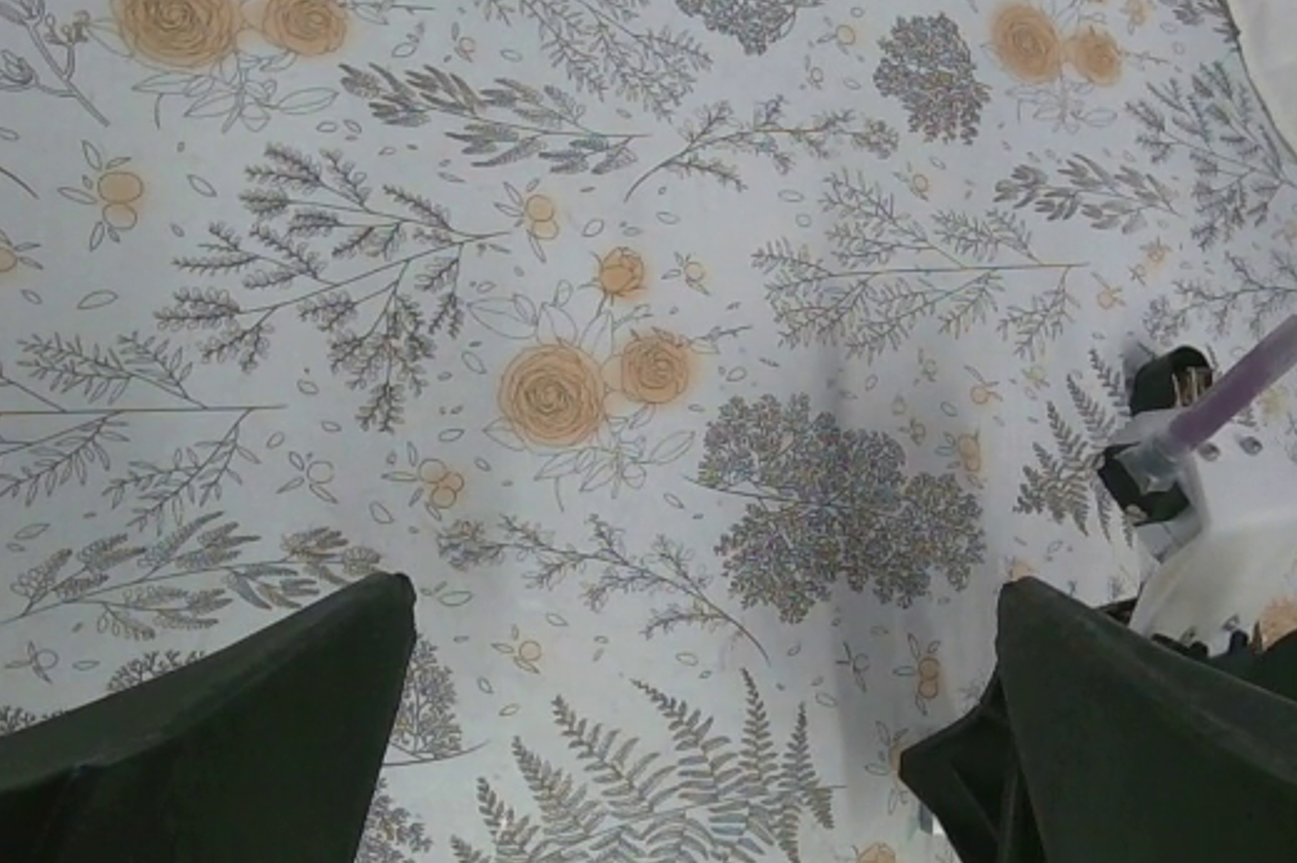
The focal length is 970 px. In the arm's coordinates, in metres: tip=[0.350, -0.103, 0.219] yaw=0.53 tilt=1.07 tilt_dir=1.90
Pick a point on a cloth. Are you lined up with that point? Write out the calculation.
Cloth: at (707, 614)
Spot straight below the gripper: (504, 615)
Gap right in the image ≈ 0.076 m
Gap up in the image ≈ 0.001 m
Image right, in the arm's axes = (cos(yaw), sin(yaw)) = (cos(0.53), sin(0.53)) = (0.863, 0.506)
Image up, in the arm's axes = (-sin(yaw), cos(yaw)) = (-0.506, 0.863)
Move = gap right × image right + gap up × image up = 0.076 × (0.863, 0.506) + 0.001 × (-0.506, 0.863) = (0.065, 0.039) m
New position = tip + move = (0.350, -0.103) + (0.065, 0.039) = (0.415, -0.064) m
Distance to move = √(0.065² + 0.039²) = 0.076 m
Lined up (within 0.02 m)? 0.076 ≥ 0.02, so no
